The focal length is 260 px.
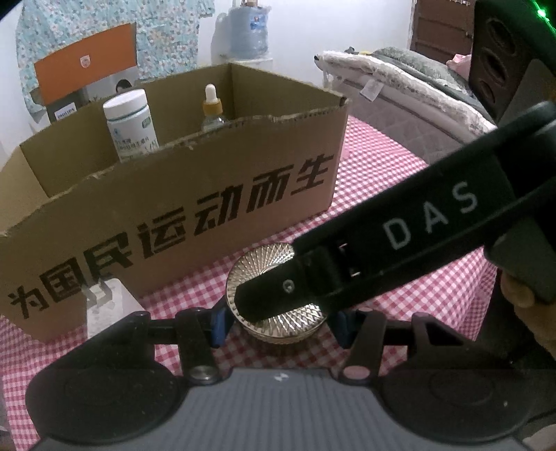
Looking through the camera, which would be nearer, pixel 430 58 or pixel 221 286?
pixel 221 286

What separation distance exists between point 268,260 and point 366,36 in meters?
2.663

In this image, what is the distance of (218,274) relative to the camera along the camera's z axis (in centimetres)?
20.2

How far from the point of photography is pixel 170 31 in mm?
1148

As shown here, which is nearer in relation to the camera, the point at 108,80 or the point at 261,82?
the point at 261,82

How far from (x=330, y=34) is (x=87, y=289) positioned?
2.381 metres

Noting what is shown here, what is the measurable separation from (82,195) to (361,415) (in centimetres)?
14.9

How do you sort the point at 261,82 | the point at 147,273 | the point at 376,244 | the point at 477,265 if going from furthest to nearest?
the point at 261,82 → the point at 477,265 → the point at 147,273 → the point at 376,244

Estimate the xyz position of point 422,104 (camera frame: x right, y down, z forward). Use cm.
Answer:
(32.9, -30.6, 47.9)

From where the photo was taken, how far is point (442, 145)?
0.496 meters

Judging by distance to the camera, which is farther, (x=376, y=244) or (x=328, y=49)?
(x=328, y=49)

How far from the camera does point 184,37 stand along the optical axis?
122.9 cm

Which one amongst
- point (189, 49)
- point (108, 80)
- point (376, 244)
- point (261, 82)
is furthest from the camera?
point (189, 49)

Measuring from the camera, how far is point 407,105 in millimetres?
520

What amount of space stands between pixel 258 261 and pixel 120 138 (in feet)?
0.757

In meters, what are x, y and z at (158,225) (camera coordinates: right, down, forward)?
(-0.077, -0.007, 0.152)

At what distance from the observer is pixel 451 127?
445 millimetres

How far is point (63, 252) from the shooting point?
0.116m

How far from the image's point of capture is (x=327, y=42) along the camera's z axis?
171.0 centimetres

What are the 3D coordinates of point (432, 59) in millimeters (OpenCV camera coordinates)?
(1650, -1935, 1967)

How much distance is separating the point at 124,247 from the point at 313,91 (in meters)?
0.199

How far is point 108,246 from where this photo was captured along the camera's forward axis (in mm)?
136

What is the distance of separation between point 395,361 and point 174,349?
0.496 ft
